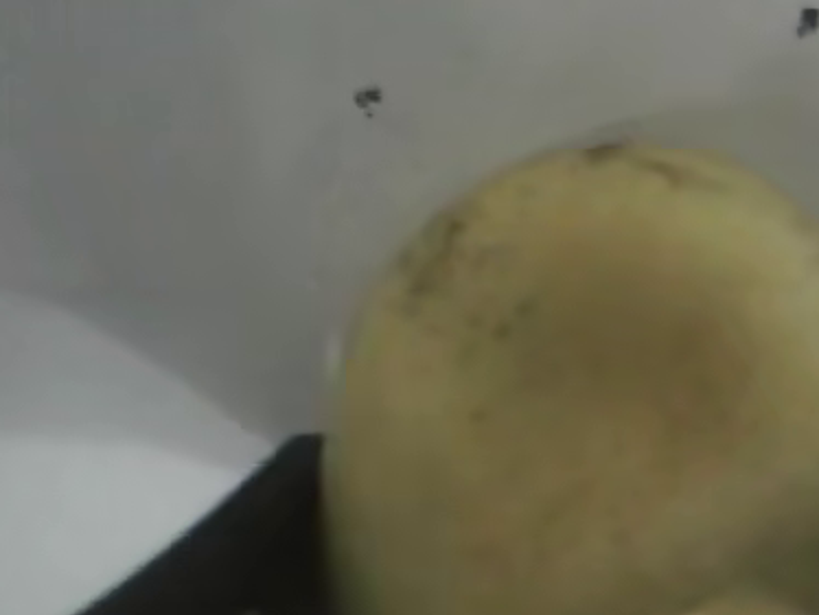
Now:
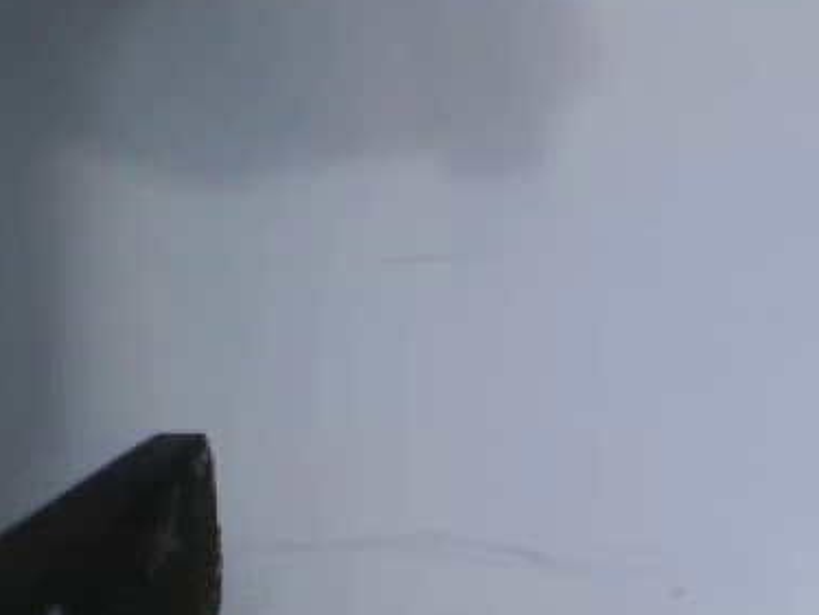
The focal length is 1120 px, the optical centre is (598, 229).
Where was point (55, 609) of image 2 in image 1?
on the gripper
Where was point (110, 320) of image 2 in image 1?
out of view
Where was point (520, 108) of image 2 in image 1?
out of view
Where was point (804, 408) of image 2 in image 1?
out of view
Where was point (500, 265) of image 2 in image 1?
out of view
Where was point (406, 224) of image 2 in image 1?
out of view
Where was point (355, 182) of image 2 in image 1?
out of view
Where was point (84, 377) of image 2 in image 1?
out of view
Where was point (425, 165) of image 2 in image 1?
out of view
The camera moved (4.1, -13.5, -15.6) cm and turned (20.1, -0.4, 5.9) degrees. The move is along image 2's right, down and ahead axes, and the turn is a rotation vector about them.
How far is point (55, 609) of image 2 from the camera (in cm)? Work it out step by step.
Match in image 1: it moves with the camera, so can't triangulate
Estimated depth ≈ 8.8 cm
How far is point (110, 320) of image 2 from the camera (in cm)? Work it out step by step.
Match in image 1: out of view, so can't triangulate
Estimated depth ≈ 27.8 cm
